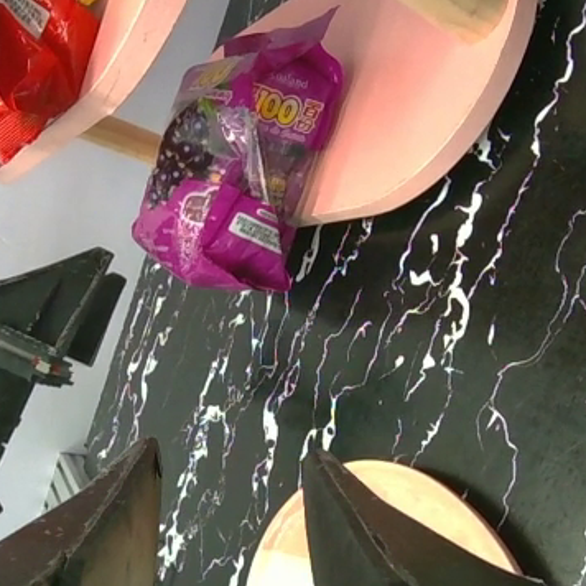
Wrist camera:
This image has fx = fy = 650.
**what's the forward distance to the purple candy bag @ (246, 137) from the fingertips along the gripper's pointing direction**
274 millimetres

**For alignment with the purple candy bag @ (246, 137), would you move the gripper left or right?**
Right

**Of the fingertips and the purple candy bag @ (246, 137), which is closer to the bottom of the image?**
The fingertips

